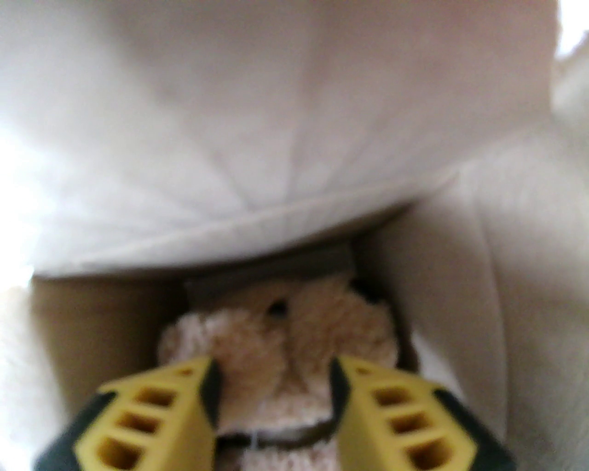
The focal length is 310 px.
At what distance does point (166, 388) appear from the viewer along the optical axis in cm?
6.8

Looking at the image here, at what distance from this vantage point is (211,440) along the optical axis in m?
0.068

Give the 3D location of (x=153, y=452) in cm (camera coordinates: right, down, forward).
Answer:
(-2.4, 4.5, 4.2)

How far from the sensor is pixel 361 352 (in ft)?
0.402

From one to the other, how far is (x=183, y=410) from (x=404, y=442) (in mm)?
49

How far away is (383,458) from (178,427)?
4.2cm

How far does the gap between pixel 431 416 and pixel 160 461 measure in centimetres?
5.7

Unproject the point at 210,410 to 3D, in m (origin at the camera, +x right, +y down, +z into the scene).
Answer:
(-0.018, 0.052, 0.070)

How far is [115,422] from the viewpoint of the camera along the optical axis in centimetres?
4.8

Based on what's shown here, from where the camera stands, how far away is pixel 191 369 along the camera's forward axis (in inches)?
3.07

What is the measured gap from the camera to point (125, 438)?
45 millimetres

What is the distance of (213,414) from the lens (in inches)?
2.89

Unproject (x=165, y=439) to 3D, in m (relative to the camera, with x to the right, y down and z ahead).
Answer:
(-0.022, 0.044, 0.046)

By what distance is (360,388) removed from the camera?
0.216 ft

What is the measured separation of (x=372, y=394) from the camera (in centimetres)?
6.7
